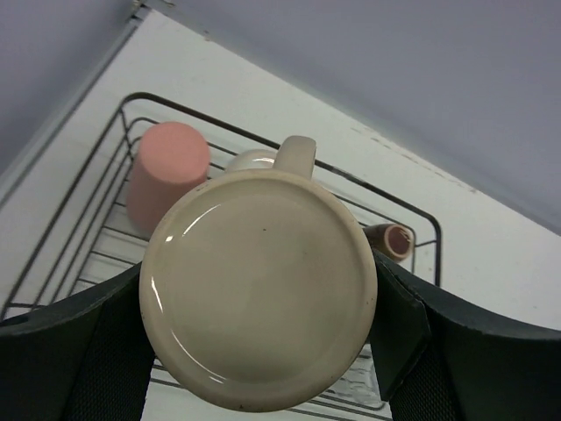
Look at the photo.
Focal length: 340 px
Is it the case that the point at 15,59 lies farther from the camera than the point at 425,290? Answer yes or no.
yes
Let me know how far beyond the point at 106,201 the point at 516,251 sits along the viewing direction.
about 10.1 inches
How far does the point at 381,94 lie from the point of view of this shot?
about 22.6 inches
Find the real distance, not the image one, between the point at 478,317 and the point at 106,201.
about 16.4 inches
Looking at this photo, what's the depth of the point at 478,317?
about 2.9 inches
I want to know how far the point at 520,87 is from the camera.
about 19.5 inches
